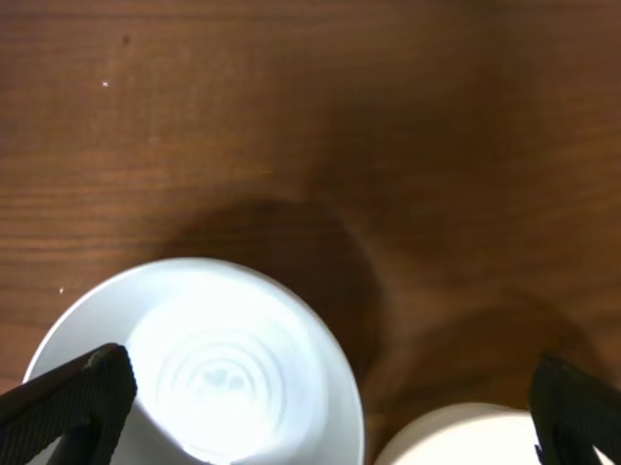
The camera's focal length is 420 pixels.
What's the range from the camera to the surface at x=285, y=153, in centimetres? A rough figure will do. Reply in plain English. Relative to the camera, the surface at x=285, y=153 sits at a depth of 20 centimetres.
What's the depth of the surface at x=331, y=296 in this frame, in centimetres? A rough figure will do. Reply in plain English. The surface at x=331, y=296 has a depth from the camera of 19 centimetres.
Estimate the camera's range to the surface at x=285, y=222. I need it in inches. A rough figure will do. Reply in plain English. The estimated depth of the surface at x=285, y=222 from the camera is 8 inches.
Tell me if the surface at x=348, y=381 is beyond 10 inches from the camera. no
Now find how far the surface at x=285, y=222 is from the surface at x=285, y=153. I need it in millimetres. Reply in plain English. distance from the surface at x=285, y=153 to the surface at x=285, y=222 is roughly 33 millimetres
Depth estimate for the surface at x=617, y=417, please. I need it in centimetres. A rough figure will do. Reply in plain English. The distance from the camera to the surface at x=617, y=417 is 7 centimetres.
